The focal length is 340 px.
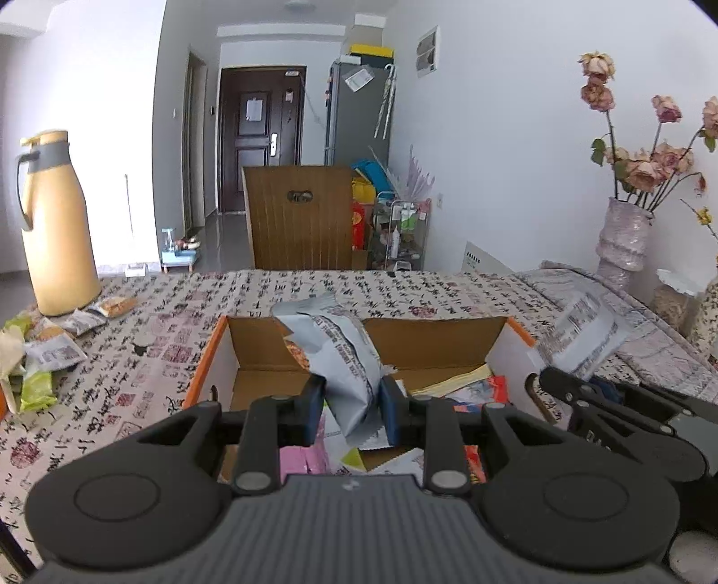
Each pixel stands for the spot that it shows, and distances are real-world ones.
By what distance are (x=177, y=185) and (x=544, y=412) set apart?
10.898ft

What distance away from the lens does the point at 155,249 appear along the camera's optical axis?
2371mm

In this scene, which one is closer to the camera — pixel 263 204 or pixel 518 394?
pixel 518 394

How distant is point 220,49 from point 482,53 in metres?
3.849

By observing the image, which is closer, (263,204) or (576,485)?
(576,485)

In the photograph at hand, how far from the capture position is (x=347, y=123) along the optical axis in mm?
2655

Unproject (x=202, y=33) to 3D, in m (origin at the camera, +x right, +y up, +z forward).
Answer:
(-1.645, 2.913, 2.508)

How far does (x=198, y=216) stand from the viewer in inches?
135.99

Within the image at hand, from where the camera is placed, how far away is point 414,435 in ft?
0.309

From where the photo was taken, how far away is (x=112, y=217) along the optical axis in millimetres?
2154

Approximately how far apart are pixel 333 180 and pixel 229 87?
12.522 feet

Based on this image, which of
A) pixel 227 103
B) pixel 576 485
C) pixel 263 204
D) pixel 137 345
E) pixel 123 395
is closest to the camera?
pixel 576 485

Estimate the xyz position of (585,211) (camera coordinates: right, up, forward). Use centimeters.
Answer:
(70.9, 27.1, 81.6)

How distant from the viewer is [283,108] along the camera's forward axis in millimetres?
3922

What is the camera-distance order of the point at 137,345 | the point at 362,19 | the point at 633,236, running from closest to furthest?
the point at 137,345 < the point at 633,236 < the point at 362,19

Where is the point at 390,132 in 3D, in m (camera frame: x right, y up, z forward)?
(0.338, 1.505, 2.729)

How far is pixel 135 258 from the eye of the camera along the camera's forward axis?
92.48 inches

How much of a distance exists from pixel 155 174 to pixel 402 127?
2.018 metres

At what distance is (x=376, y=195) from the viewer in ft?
8.098

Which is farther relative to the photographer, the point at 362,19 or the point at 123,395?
the point at 362,19

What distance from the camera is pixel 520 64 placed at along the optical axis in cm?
97.0

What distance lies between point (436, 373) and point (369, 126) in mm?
2832

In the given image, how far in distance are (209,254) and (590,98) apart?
2.968 m
